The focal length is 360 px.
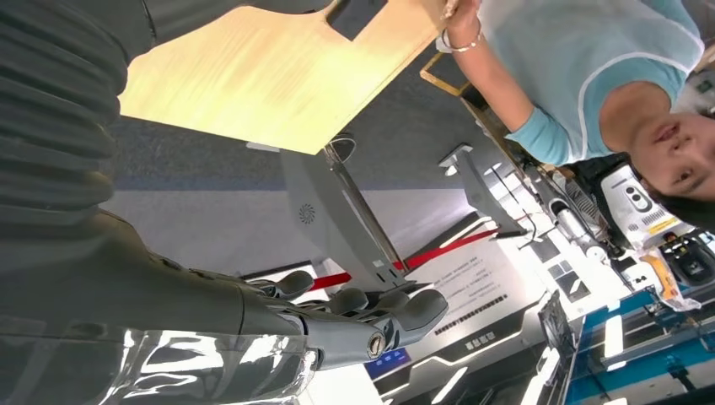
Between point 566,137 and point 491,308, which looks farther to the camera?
point 491,308

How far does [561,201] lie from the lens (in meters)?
1.953

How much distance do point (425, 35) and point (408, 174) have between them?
2967 mm

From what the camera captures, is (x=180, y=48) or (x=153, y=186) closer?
(x=180, y=48)

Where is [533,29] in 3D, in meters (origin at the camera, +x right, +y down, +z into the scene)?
(0.407, -0.409, 0.827)

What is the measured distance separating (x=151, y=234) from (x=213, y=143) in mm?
796

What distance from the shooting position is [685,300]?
1.687 m

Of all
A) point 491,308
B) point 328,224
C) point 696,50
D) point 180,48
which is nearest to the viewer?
point 180,48

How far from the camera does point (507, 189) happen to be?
5416mm

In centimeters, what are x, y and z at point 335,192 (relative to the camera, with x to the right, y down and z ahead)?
(-10.1, -6.9, 171.3)

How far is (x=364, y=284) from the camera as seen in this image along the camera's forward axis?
148.6 centimetres

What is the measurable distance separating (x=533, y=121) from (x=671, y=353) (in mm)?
4443

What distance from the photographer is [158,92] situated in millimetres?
414

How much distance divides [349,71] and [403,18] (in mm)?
108

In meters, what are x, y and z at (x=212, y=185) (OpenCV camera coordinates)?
(-0.804, -0.124, 2.013)

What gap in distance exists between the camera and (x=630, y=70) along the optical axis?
75.9 cm

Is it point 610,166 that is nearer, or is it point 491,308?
point 610,166

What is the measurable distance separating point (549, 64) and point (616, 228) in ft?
4.402

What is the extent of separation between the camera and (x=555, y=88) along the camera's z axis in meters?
0.805

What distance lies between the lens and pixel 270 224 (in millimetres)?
2837

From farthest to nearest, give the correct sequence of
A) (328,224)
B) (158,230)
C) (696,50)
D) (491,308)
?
(491,308)
(158,230)
(328,224)
(696,50)

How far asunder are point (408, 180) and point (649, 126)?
2942 millimetres

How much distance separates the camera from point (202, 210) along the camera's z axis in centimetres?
218.3
